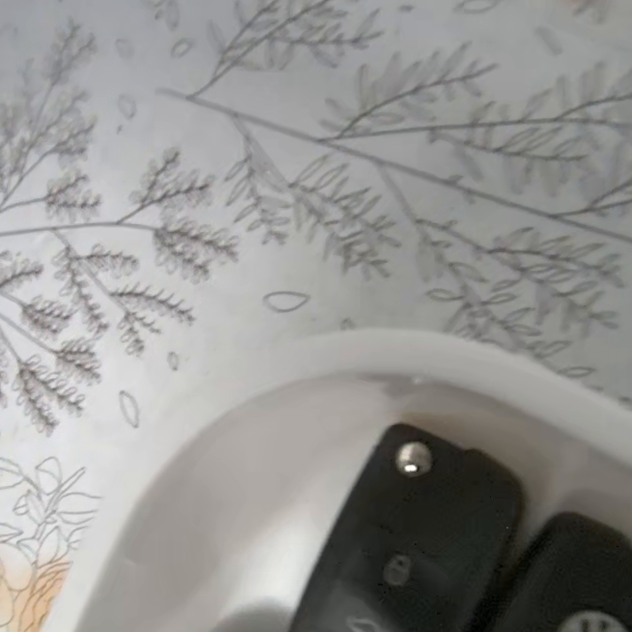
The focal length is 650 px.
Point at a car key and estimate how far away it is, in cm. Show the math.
Position in the image: (402, 577)
Opposite edges: (320, 554), (471, 626)
Size in the image = sqrt((471 - 320)**2 + (626 - 554)**2) = 167 px
Real size ~ 3.4 cm
Distance = focal length * real size / size in the image = 650 * 3.4 / 167 = 13.2 cm
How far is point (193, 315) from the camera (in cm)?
17.1
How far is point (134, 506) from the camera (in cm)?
10.1
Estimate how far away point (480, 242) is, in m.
0.148
